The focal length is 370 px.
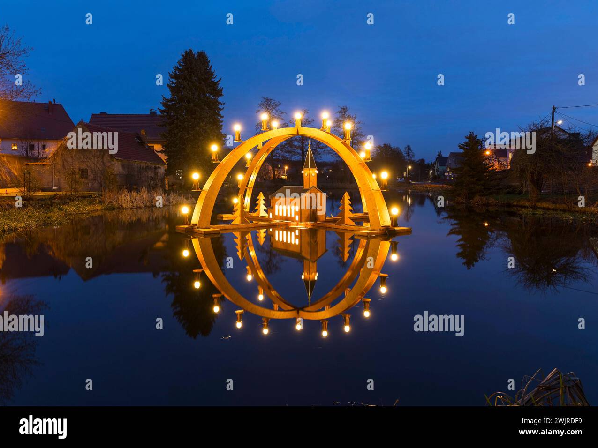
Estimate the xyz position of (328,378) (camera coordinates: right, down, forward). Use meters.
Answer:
(0.29, 1.57, 3.74)

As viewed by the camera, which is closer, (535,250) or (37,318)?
(37,318)

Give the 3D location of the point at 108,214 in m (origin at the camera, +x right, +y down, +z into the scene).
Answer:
(-10.77, -0.52, 20.94)

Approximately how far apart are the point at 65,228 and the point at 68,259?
673cm

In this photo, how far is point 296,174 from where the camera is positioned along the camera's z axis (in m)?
58.0

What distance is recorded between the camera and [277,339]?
15.7 feet

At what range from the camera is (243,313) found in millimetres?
5770

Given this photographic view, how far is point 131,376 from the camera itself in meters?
3.85

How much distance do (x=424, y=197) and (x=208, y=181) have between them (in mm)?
34764

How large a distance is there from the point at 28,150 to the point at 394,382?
5292 centimetres

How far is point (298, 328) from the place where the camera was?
5.16 meters

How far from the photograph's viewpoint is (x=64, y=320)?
5.55 metres

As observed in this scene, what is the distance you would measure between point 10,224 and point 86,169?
47.4 feet

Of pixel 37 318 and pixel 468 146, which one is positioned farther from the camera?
pixel 468 146

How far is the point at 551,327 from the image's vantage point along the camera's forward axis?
204 inches

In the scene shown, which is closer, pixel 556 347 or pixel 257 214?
pixel 556 347

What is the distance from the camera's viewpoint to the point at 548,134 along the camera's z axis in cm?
2648

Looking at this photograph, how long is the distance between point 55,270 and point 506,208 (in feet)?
91.2

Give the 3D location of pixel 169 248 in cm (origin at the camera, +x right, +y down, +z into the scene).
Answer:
(-398, 75, 1133)

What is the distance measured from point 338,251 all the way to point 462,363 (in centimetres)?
683

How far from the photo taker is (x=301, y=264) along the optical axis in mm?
9305
